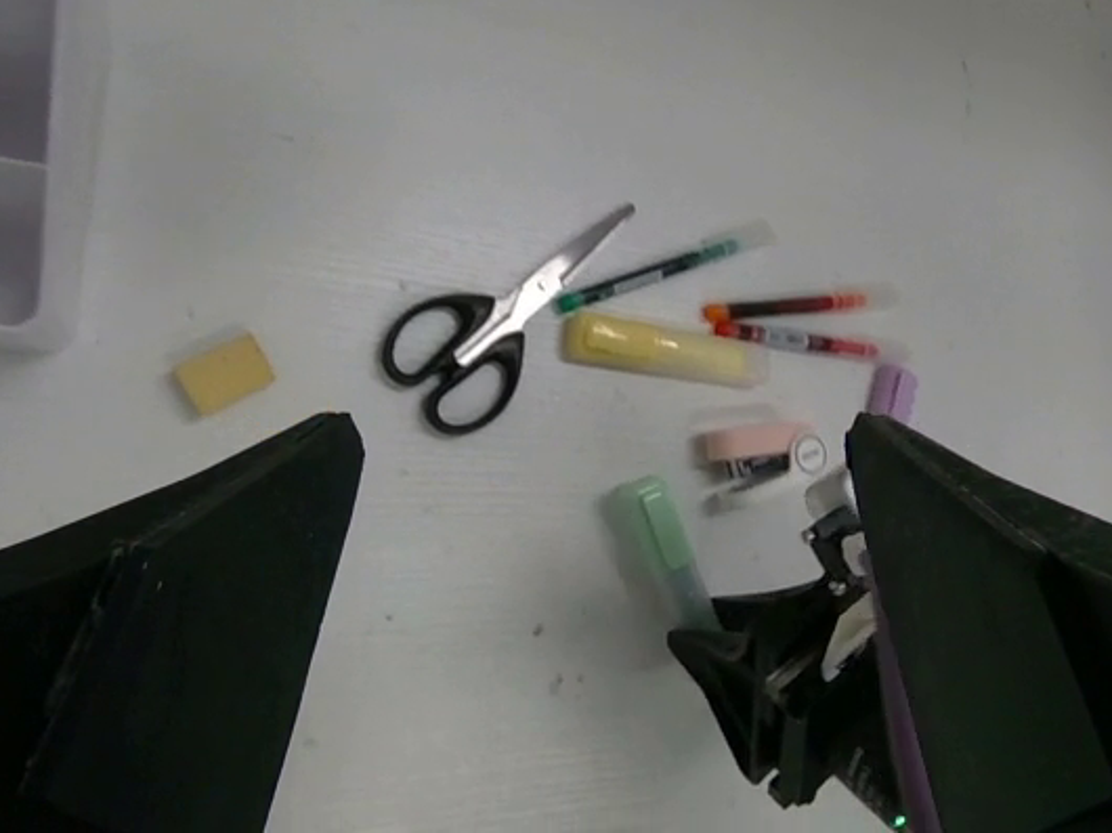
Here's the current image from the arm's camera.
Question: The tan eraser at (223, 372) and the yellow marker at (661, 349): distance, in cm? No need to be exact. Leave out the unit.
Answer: 20

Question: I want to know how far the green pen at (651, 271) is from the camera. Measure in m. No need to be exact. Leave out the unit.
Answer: 0.43

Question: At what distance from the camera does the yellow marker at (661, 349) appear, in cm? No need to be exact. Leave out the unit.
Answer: 42

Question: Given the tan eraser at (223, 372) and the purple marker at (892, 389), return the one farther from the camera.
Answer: purple marker

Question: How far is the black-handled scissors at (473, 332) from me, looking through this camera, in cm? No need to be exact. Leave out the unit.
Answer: 39

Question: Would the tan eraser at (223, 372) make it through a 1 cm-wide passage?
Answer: No

